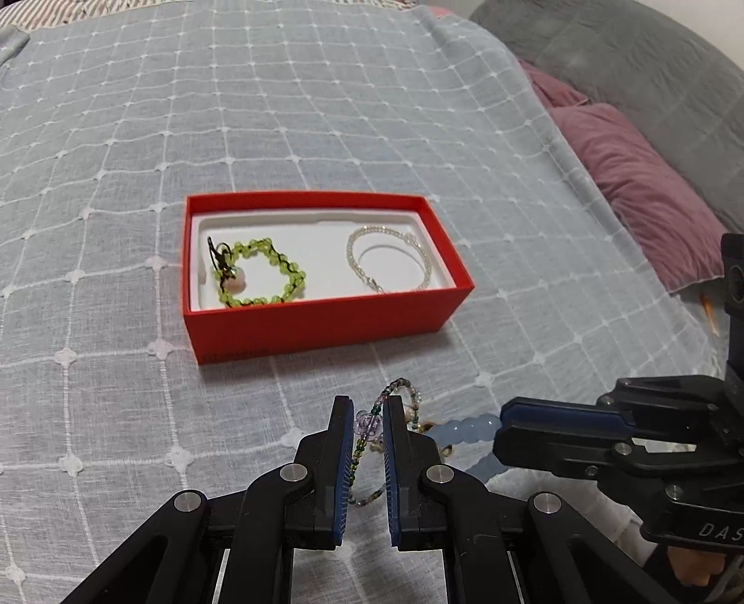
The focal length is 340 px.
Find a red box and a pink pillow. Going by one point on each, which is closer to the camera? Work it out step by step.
Red box: at (223, 334), depth ≈ 17.1 cm
Pink pillow: at (551, 91), depth ≈ 81.1 cm
Depths: 17.1 < 81.1
Answer: red box
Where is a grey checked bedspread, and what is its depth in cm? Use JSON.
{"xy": [125, 114], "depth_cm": 30.4}
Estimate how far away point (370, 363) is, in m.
0.228
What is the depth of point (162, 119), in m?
0.316
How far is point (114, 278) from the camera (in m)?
0.195
